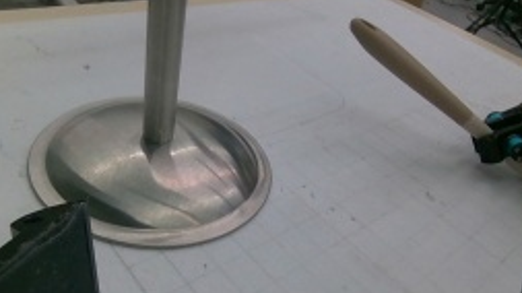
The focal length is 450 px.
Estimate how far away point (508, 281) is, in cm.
27.7
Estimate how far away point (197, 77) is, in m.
0.39
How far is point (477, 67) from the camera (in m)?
0.56
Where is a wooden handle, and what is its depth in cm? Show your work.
Pixel: (384, 48)
Edges: (351, 21), (483, 134)
Span in pixels = sqrt((483 - 351)^2 + (134 - 21)^2) = 174 px
Physical span ≈ 13.6 cm
Distance from the camera = focal length * physical span / span in pixels = 450 * 13.6 / 174 = 35.2 cm
